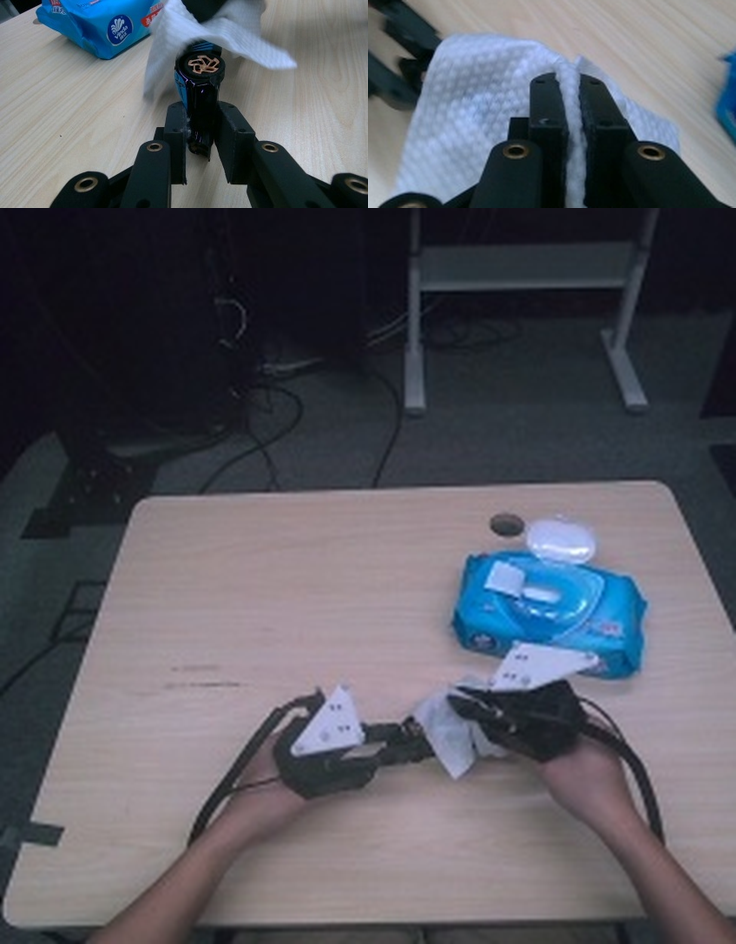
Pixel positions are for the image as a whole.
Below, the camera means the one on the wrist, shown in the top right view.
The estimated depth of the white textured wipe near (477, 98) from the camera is 12 cm.
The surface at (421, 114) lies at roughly 13 cm from the camera.
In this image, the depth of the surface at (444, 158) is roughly 13 cm.
